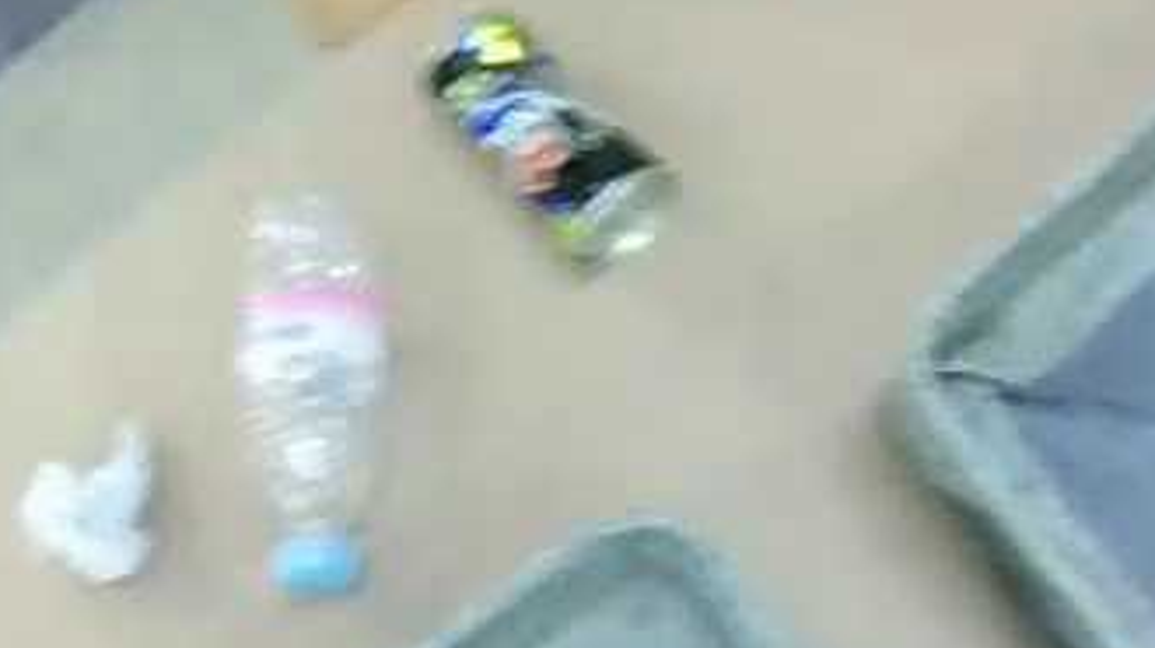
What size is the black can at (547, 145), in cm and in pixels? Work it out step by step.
Physical size ≈ 11.5 cm
Edge pixels: (448, 46), (646, 244)
Apparent size = √((646 − 448)² + (244 − 46)²) = 280 px
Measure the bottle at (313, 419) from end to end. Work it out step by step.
Physical size ≈ 16.4 cm
Edge pixels: (313, 194), (313, 593)
Apparent size = 593 − 194 = 399 px
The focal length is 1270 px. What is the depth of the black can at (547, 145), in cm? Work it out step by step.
Depth = focal length × physical size / apparent size = 1270 × 11.5 / 280 = 52.2 cm
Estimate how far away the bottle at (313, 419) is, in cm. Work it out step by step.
Depth = focal length × physical size / apparent size = 1270 × 16.4 / 399 = 52.2 cm
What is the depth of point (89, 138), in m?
1.80
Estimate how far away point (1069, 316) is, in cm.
44.6
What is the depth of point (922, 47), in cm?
50.3
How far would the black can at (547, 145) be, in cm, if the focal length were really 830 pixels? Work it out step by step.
Depth = focal length × physical size / apparent size = 830 × 11.5 / 280 = 34.1 cm
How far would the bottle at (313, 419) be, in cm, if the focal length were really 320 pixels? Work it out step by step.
Depth = focal length × physical size / apparent size = 320 × 16.4 / 399 = 13.2 cm
